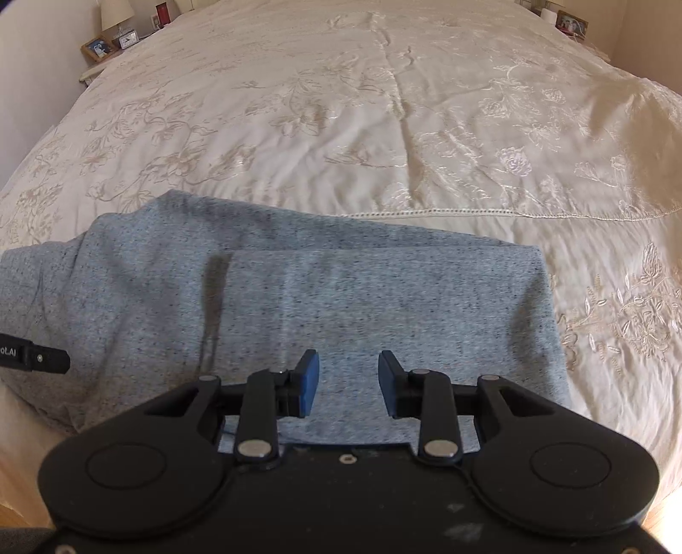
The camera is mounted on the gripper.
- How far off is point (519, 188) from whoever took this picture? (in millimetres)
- About 310 millimetres.
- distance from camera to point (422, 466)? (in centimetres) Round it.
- 5 centimetres from the camera.
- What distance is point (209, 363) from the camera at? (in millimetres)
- About 202 millimetres from the camera.
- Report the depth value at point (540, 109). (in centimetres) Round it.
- Somewhere near 41 centimetres.
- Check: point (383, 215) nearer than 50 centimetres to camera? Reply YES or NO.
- YES
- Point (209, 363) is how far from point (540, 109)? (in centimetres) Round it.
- Just about 59 centimetres.
